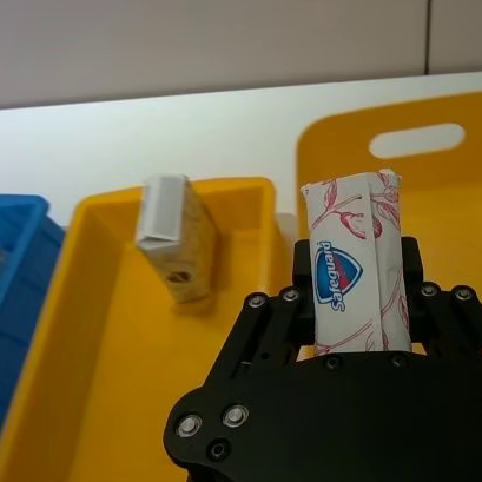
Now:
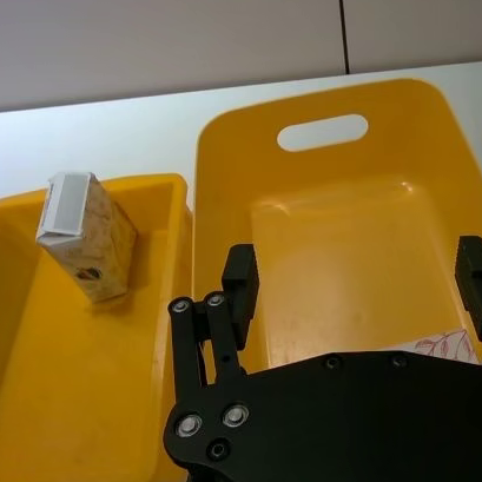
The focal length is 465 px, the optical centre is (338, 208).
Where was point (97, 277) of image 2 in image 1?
[186, 280]
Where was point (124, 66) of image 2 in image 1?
[204, 60]
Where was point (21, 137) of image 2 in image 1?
[102, 129]
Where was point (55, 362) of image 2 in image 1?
[142, 361]
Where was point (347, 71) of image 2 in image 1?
[426, 69]
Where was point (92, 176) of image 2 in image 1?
[185, 178]
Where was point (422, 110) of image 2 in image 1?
out of view
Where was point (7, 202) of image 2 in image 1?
[98, 199]
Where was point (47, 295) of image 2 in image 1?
[132, 292]
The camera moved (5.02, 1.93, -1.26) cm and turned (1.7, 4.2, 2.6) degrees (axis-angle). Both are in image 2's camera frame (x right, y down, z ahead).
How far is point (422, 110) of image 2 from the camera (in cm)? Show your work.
Same point in image 1: out of view, so can't triangulate
Depth by eye ~ 41.1 cm
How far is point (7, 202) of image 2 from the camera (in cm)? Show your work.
Same point in image 1: (98, 199)
Lens distortion: too large to triangulate
Depth by eye ~ 40.7 cm
